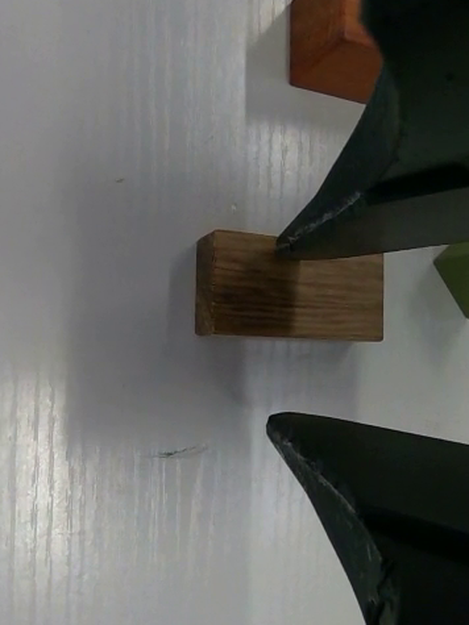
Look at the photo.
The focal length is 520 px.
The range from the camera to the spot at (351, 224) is 9.4 cm.
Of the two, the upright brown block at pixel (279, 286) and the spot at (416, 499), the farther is the upright brown block at pixel (279, 286).
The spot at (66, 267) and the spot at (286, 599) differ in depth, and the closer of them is the spot at (66, 267).
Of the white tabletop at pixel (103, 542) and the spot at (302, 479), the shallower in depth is the spot at (302, 479).
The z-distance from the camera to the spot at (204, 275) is 15.0 cm.
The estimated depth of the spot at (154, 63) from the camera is 15.6 cm.
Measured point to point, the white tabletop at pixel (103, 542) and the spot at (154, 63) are 14.1 cm apart.
